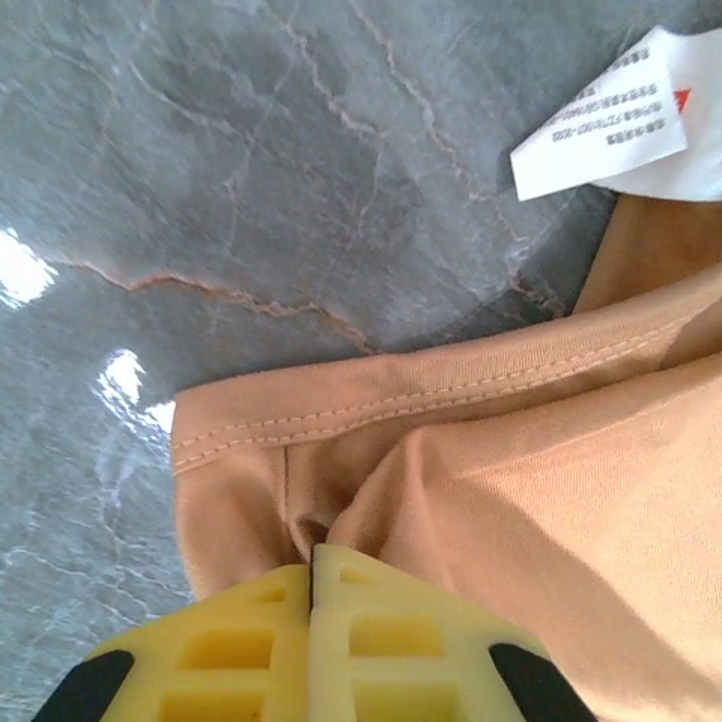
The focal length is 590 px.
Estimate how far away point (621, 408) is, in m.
0.11
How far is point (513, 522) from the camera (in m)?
0.12
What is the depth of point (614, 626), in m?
0.14
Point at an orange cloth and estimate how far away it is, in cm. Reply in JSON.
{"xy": [579, 473], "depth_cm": 11.6}
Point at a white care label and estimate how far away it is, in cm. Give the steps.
Location: (647, 131)
Endpoints: (638, 42), (638, 193)
Size in the image = 193 - 42 = 151 px
Actual size ≈ 2.4 cm
Depth = focal length · actual size / size in the image = 590 · 2.4 / 151 = 9.4 cm
